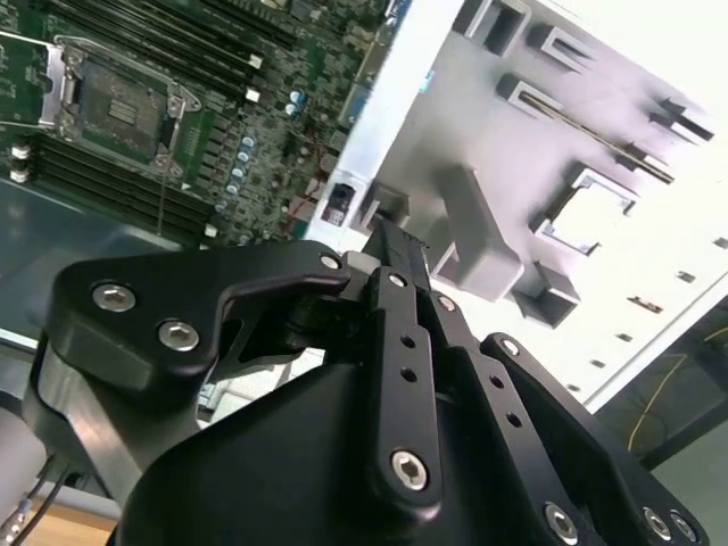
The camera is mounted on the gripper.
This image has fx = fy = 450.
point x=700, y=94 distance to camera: 322 mm
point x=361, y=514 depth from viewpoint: 61 mm
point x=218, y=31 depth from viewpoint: 297 mm
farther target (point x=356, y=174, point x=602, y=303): point x=602, y=303
